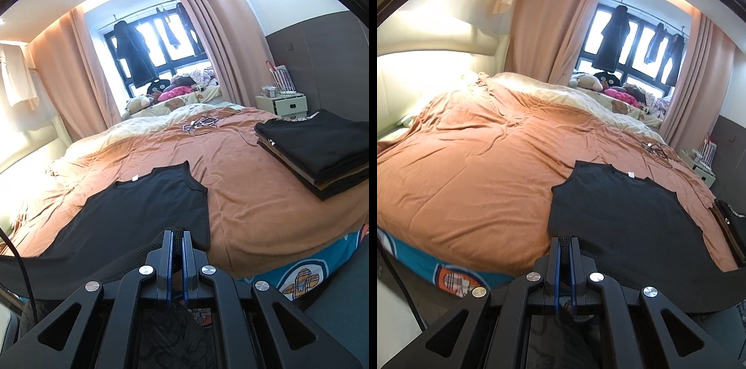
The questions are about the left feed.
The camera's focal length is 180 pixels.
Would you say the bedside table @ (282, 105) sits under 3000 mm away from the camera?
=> Yes.
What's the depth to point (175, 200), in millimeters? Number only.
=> 382
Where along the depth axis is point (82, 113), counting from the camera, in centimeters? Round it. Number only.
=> 128
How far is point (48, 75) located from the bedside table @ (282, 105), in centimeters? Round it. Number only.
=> 220
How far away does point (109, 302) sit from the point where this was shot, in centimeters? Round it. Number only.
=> 6
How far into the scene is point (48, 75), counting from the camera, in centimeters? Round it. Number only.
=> 101
